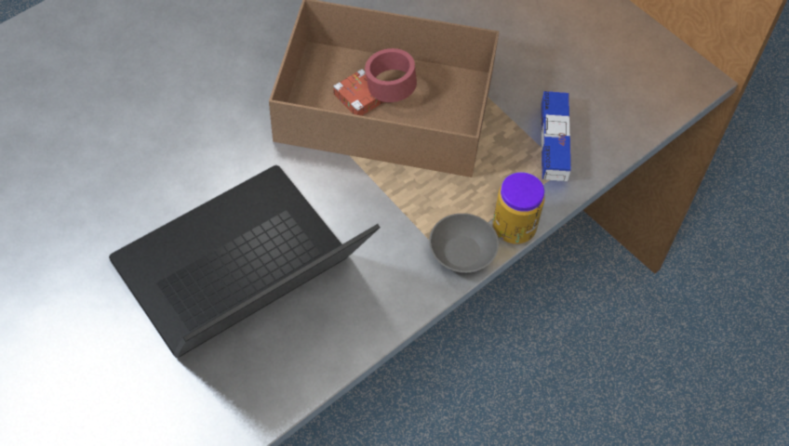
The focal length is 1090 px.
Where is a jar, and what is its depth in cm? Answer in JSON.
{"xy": [518, 208], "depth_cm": 185.0}
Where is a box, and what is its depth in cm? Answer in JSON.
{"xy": [355, 94], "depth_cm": 208.0}
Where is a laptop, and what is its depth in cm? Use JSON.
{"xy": [229, 258], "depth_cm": 189.6}
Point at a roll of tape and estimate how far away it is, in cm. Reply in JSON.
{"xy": [389, 63], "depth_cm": 209.6}
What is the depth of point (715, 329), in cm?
270.8
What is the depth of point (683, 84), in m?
2.162
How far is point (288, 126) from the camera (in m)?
2.001
